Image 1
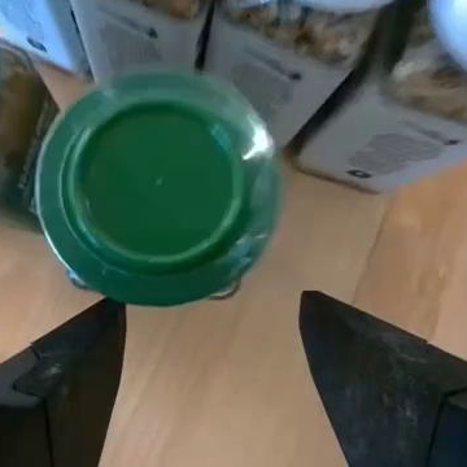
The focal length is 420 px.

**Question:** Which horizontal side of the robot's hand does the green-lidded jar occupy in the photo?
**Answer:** Left.

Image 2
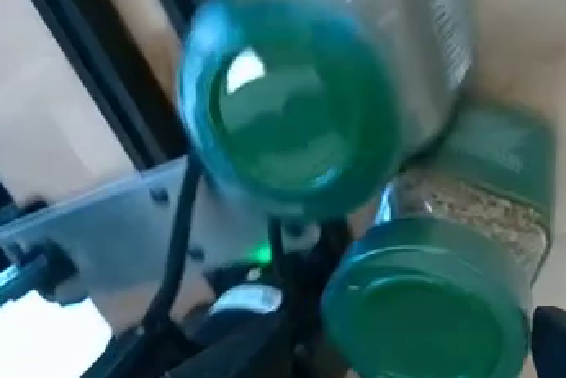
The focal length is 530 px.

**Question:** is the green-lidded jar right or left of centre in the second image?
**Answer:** Right.

